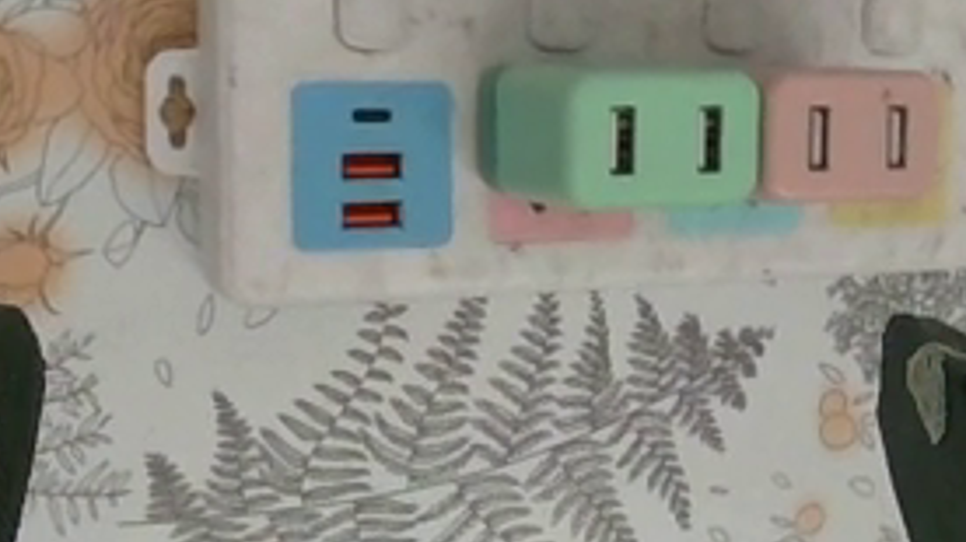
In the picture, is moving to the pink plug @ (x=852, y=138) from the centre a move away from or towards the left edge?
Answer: away from
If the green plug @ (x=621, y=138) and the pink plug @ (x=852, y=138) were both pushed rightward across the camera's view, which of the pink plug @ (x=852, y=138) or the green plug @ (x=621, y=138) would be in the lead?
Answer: the pink plug
